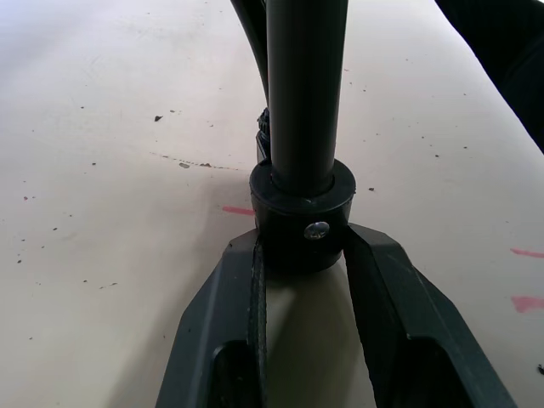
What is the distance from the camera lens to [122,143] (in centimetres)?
14.0

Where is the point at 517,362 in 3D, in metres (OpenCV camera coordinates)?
(0.065, 0.042, 0.088)

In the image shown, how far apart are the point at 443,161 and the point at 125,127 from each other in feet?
0.459

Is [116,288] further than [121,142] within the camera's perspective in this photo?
No

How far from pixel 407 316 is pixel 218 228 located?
0.068 m

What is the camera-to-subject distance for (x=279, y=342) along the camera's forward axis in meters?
0.088

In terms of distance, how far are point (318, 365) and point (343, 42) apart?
2.94 inches

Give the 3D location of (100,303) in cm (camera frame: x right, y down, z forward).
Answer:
(-4.8, 2.8, 9.3)

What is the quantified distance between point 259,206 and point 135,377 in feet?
0.169

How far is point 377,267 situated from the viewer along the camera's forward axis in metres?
0.071

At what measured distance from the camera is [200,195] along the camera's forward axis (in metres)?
0.122

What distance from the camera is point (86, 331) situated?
0.288 ft

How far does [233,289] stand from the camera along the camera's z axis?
0.067 metres

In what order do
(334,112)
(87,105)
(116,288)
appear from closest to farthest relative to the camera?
1. (334,112)
2. (116,288)
3. (87,105)

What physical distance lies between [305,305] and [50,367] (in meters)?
0.066

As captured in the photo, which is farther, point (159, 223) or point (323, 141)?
point (159, 223)

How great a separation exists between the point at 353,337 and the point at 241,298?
4.1 cm

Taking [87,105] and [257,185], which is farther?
[87,105]

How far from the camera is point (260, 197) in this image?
83mm

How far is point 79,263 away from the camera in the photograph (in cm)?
10.1

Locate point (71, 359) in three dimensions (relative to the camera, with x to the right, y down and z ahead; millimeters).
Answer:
(-50, 39, 83)

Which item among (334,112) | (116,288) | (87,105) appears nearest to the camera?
(334,112)

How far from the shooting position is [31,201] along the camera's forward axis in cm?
11.6
